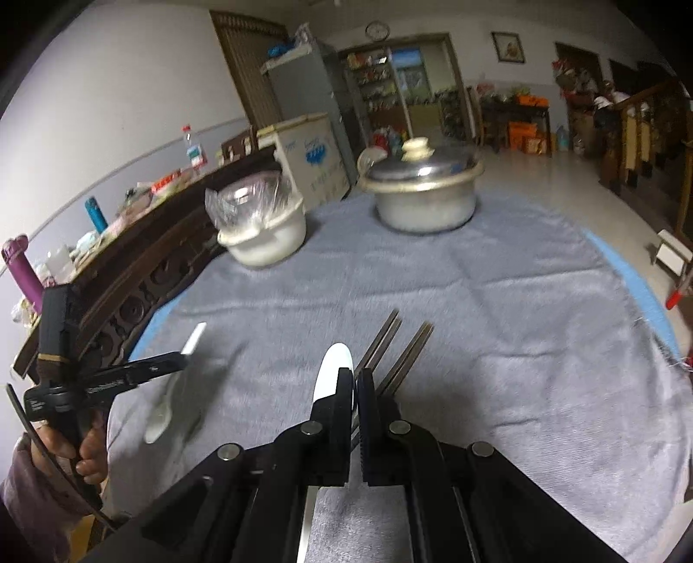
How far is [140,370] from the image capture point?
0.18 metres

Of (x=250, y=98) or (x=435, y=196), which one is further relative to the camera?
(x=250, y=98)

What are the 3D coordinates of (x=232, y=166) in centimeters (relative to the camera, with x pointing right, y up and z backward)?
(-34.3, 40.5, -64.1)

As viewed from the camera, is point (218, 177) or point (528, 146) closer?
point (218, 177)

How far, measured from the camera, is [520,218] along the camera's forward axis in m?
0.38

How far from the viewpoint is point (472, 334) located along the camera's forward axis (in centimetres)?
24.8

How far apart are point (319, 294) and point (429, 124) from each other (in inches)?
189.17

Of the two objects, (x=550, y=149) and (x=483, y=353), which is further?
(x=550, y=149)

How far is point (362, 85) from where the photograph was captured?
322.7 cm

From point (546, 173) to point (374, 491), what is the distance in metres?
3.20

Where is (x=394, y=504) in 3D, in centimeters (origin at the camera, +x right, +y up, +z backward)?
(3.2, -14.6, -15.3)

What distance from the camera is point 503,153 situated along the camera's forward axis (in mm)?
2773

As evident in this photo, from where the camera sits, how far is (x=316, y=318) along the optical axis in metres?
0.33

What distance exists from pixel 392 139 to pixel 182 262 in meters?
3.92

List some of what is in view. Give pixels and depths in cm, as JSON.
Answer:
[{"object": "chopsticks", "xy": [410, 357], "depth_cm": 25.0}, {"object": "dark wooden sideboard", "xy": [143, 260], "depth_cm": 43.0}]

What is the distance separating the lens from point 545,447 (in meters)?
0.14

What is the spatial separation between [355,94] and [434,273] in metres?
3.75

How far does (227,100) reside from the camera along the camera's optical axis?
162.7 centimetres
